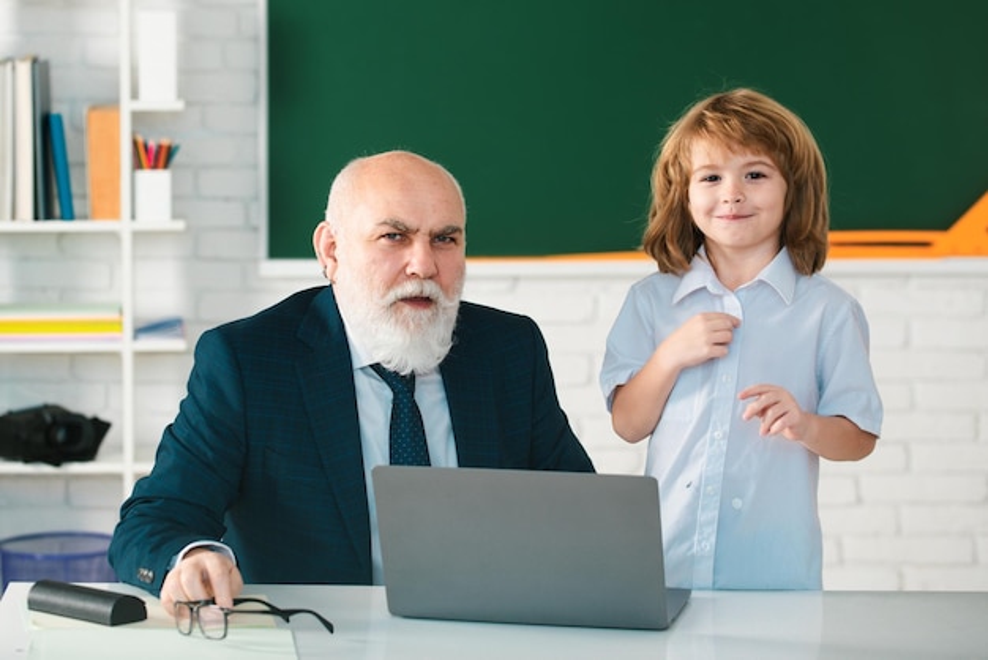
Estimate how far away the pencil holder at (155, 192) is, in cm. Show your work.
Opposite edges: (152, 169), (152, 221)
True span ≈ 12.6 cm
Span in pixels = 221 − 169 = 52 px
Focal length ≈ 1490 px
Distance from the camera = focal length × true span ÷ span in pixels = 1490 × 12.6 ÷ 52 = 361.0 cm
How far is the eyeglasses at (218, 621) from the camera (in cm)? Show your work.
Opposite edges: (175, 628), (327, 619)
True span ≈ 17.5 cm
Span in pixels = √((327 − 175)² + (628 − 619)²) = 152 px
Distance from the camera = focal length × true span ÷ span in pixels = 1490 × 17.5 ÷ 152 = 171.5 cm
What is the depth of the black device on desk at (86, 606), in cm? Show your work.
Opposite edges: (28, 592), (147, 616)
True span ≈ 13.8 cm
Span in pixels = √((147 − 28)² + (616 − 592)²) = 121 px
Distance from the camera = focal length × true span ÷ span in pixels = 1490 × 13.8 ÷ 121 = 169.9 cm
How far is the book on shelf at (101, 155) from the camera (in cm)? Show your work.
Opposite edges: (103, 105), (103, 220)
True span ≈ 28.2 cm
Span in pixels = 220 − 105 = 115 px
Distance from the camera = focal length × true span ÷ span in pixels = 1490 × 28.2 ÷ 115 = 365.4 cm
